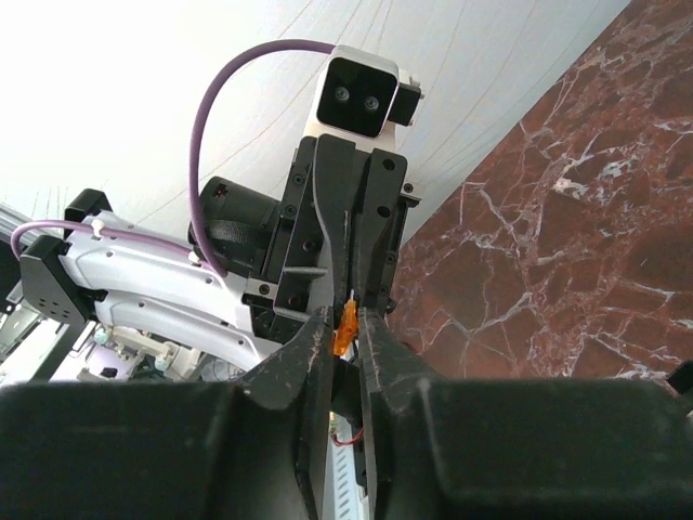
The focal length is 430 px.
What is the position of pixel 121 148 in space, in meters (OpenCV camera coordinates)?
(-0.344, -0.173, 0.638)

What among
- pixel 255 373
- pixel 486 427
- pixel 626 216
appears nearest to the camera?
pixel 486 427

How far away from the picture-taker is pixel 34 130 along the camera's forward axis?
61.6cm

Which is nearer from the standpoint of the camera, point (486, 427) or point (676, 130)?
point (486, 427)

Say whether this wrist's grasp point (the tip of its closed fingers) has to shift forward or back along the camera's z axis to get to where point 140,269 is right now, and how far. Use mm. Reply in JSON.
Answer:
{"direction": "forward", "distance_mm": 209}

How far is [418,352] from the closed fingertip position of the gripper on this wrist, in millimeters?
399

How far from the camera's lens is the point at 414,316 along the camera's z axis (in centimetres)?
57.7

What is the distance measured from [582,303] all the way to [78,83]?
67.8 centimetres

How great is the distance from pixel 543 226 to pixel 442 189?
25.2 cm

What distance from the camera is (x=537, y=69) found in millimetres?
598

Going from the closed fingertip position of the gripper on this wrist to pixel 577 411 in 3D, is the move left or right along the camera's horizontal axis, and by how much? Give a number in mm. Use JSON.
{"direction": "right", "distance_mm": 24}

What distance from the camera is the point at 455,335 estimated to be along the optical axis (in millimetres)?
485

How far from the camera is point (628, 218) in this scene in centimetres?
37.5

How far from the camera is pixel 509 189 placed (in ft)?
1.819

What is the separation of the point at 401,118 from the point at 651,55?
0.387 metres

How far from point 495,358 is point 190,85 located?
0.530 metres

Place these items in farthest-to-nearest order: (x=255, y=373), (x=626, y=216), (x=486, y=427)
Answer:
(x=626, y=216)
(x=255, y=373)
(x=486, y=427)

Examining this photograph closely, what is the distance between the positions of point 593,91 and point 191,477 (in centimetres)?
61.8

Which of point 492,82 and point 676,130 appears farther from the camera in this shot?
point 492,82

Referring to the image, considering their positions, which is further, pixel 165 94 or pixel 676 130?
pixel 165 94

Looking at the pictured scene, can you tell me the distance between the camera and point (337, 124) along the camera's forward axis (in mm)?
260

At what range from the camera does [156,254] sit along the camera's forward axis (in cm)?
35.4

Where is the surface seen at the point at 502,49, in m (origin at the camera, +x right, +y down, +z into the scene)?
(0.212, -0.295, 0.581)

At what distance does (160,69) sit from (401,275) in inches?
17.88

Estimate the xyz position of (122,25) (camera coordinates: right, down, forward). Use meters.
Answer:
(-0.292, -0.307, 0.543)

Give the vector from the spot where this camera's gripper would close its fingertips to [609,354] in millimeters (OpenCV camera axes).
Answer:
(204, 52, 173)

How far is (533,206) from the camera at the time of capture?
49.4cm
